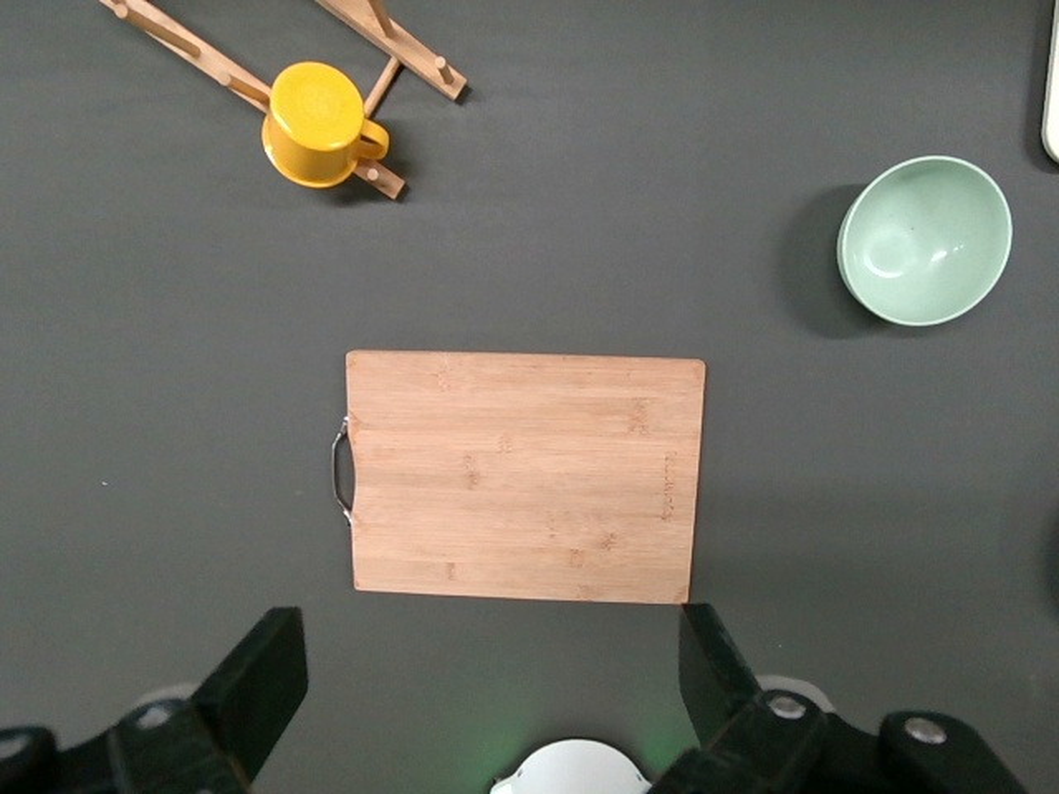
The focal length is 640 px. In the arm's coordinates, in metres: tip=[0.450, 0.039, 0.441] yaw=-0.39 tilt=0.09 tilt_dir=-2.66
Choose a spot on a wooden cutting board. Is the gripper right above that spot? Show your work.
Wooden cutting board: at (517, 475)
Spot straight below the gripper: (549, 399)
Gap right in the picture ≈ -0.031 m
Gap up in the picture ≈ -0.073 m
Picture right, in the arm's axes = (cos(yaw), sin(yaw)) = (cos(-0.39), sin(-0.39)) = (0.925, -0.380)
Picture up, in the arm's axes = (-sin(yaw), cos(yaw)) = (0.380, 0.925)
Move = gap right × picture right + gap up × picture up = -0.031 × (0.925, -0.380) + (-0.073) × (0.380, 0.925) = (-0.056, -0.056) m
Goal = tip + move = (0.450, 0.039) + (-0.056, -0.056) = (0.394, -0.017) m
Length of the move = √((-0.056)² + (-0.056)²) = 0.079 m
Lined up (within 0.02 m)? 0.079 ≥ 0.02, so no
